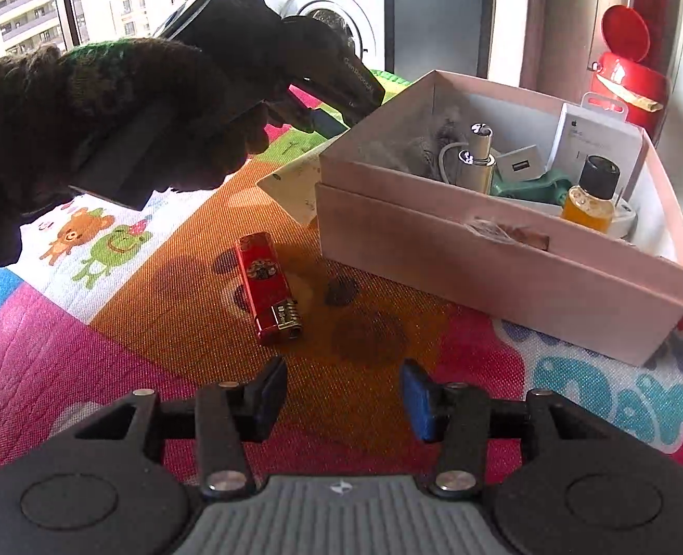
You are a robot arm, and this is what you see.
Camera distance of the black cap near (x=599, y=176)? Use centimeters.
about 15.6 centimeters
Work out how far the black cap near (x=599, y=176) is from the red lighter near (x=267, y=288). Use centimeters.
about 18.2 centimeters
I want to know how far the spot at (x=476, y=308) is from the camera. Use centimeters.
about 19.6 centimeters
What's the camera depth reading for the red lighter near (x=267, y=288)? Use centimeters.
about 20.3 centimeters
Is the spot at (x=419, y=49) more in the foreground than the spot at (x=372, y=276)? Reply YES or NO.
NO
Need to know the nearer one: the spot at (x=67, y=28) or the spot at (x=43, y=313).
the spot at (x=43, y=313)
